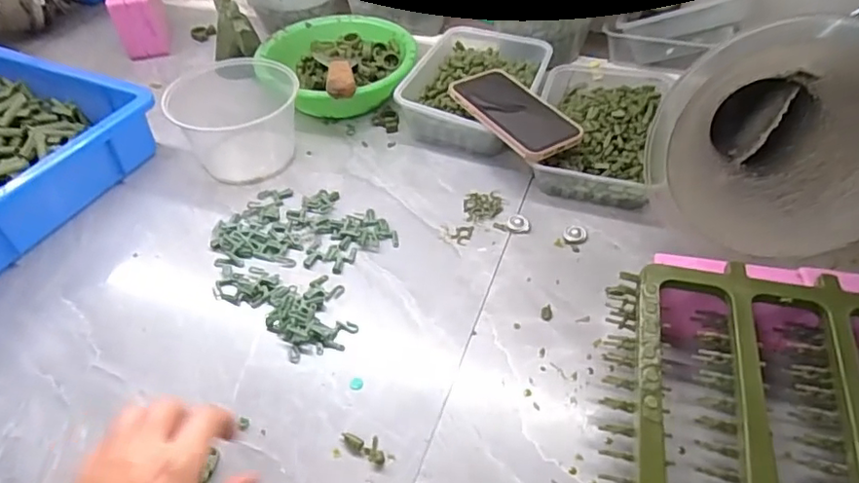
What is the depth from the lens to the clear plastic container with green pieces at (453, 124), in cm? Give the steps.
Opposite edges: (400, 120), (551, 47)
True size parallel to the image plane ≈ 20.9 cm
Size in pixels = sqrt((551 - 400)^2 + (120 - 47)^2) = 168 px
Focal length ≈ 570 px
Distance = focal length * true size / size in pixels = 570 * 20.9 / 168 = 70.9 cm
